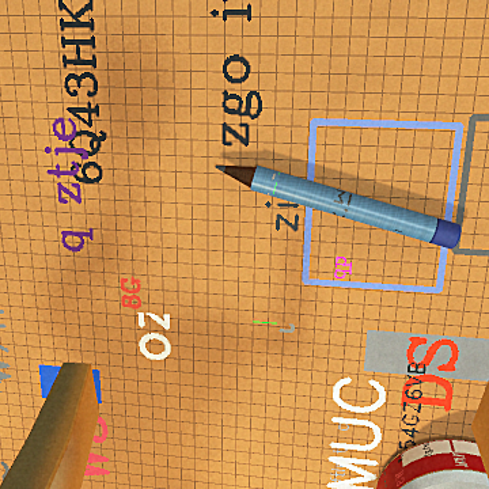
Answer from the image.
fingertip plane to the marker - 0.180m
L/R of the marker w.r.t. gripper - Right
gap fingertips the point at [189, 12] - 0.232m
end effector approach distance the point at [281, 481] - 0.140m
